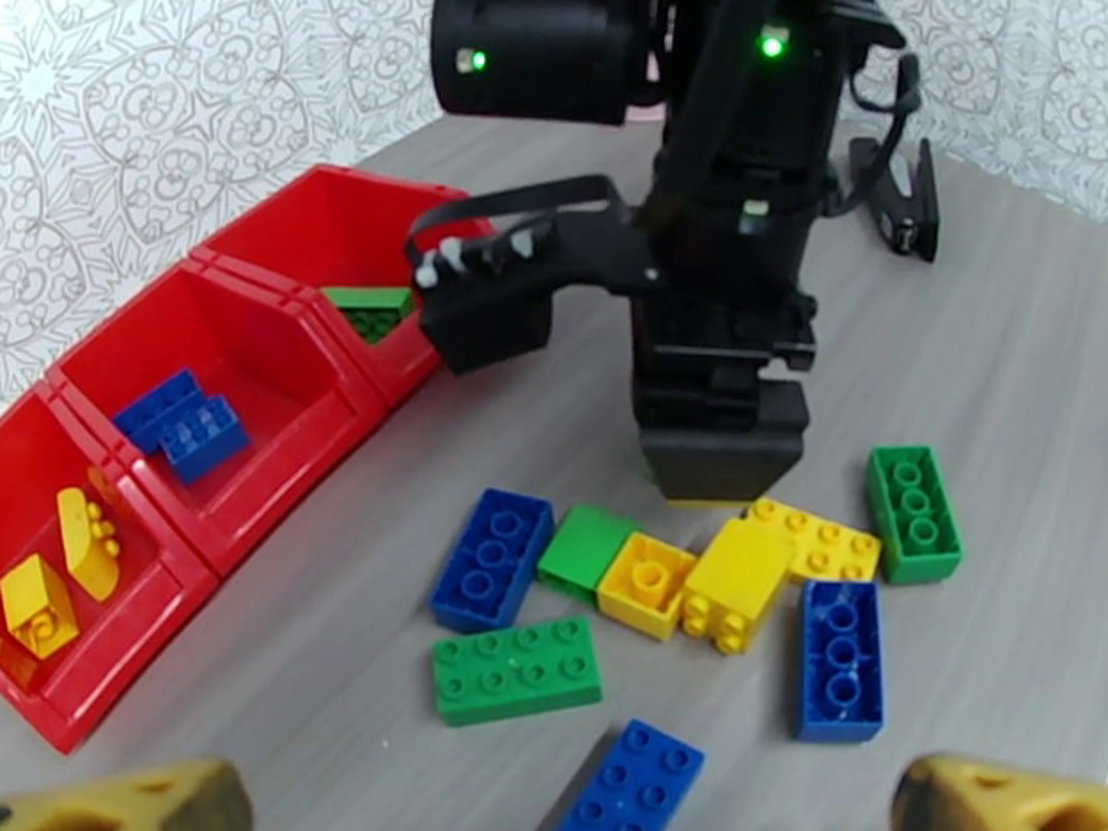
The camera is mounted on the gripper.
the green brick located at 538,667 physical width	3.4 cm
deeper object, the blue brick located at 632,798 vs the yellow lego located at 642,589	the yellow lego
